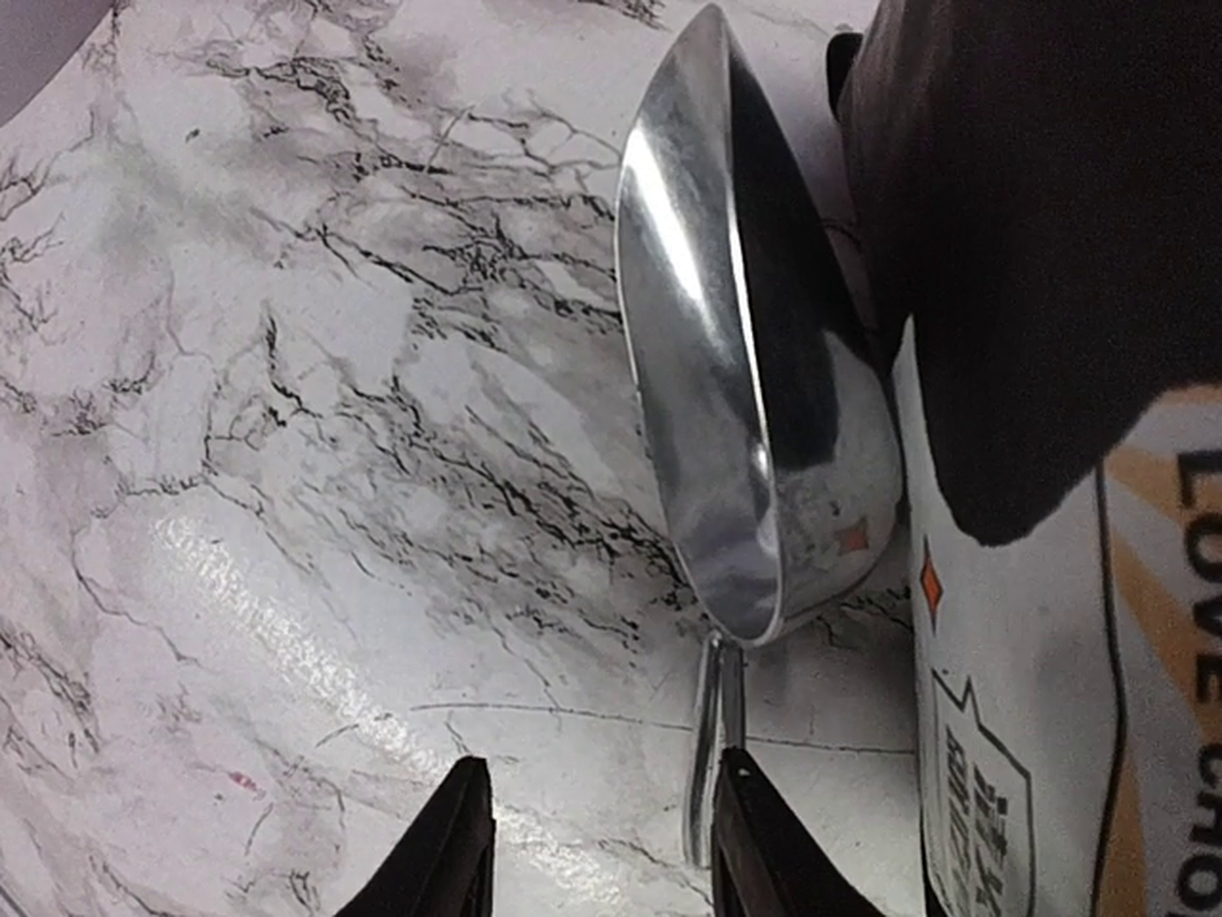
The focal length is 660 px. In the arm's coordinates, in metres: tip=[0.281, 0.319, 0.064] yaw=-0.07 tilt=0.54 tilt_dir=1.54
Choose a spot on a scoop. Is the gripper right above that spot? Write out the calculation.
Scoop: at (770, 430)
Spot straight below the gripper: (605, 695)
Gap right in the image: about 0.023 m
Gap up in the image: about 0.055 m
Image right, in the arm's axes = (cos(yaw), sin(yaw)) = (cos(-0.07), sin(-0.07)) = (0.998, -0.070)
Image up, in the arm's axes = (-sin(yaw), cos(yaw)) = (0.070, 0.998)
Move = gap right * image right + gap up * image up = 0.023 * (0.998, -0.070) + 0.055 * (0.070, 0.998) = (0.027, 0.053) m
New position = tip + move = (0.281, 0.319) + (0.027, 0.053) = (0.308, 0.372) m
Distance to move = sqrt(0.027^2 + 0.053^2) = 0.059 m
Lined up (within 0.02 m)? 0.059 >= 0.02, so no
